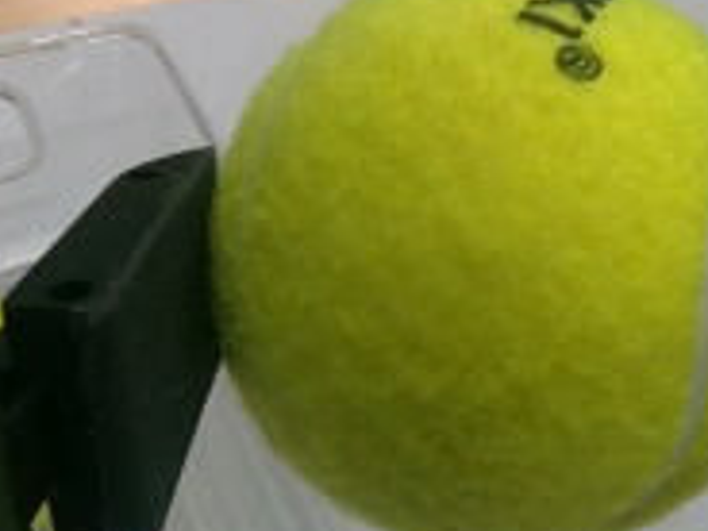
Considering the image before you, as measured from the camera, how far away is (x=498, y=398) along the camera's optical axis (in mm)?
63

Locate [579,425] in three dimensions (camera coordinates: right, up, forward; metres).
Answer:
(0.018, -0.013, 0.064)

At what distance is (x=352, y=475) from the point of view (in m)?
0.073

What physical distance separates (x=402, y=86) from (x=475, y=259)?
0.049 feet

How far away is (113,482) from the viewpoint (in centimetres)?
8.1

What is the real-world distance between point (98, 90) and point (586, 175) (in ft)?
0.971

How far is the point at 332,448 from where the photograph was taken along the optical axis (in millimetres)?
72

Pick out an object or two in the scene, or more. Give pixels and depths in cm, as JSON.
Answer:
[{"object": "yellow tennis ball", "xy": [509, 252], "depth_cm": 6.1}]

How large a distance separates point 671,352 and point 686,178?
0.014 m

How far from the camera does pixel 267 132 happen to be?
75mm

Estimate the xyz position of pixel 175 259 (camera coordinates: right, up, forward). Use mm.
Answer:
(-19, 1, 91)

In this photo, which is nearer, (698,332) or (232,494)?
(698,332)

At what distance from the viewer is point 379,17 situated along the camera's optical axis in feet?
0.233

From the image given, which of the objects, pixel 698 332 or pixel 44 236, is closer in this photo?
pixel 698 332

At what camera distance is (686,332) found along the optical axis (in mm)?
63

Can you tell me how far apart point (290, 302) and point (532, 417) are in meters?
0.022

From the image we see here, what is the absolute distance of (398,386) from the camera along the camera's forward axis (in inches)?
2.59

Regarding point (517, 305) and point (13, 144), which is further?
point (13, 144)
